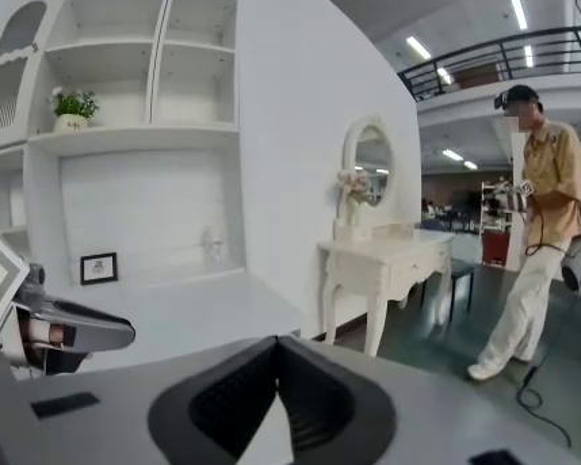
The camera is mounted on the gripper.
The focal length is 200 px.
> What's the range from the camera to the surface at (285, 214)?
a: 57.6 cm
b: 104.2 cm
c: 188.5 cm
b
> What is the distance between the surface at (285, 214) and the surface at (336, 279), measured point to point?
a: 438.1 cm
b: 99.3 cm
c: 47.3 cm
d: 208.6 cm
c
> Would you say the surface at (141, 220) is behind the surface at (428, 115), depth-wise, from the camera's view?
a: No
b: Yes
a
